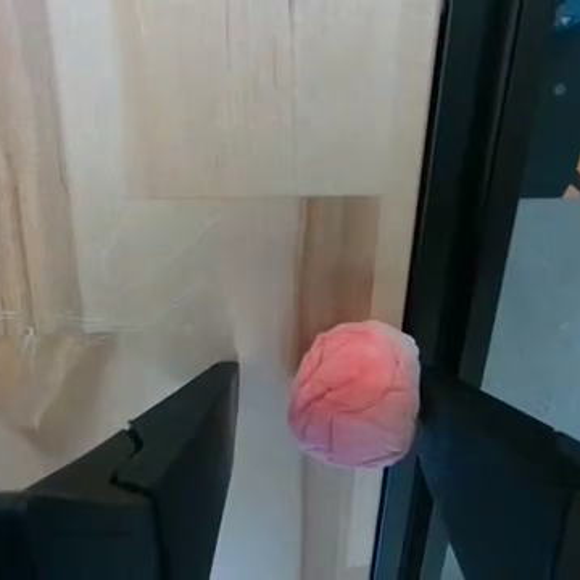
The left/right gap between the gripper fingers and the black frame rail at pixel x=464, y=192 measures 2.7 centimetres right.
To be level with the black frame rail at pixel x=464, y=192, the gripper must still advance 0.8 centimetres.
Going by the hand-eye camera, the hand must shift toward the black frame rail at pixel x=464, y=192 up.
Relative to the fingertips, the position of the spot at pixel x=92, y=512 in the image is lower.
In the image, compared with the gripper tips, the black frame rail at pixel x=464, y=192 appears higher.
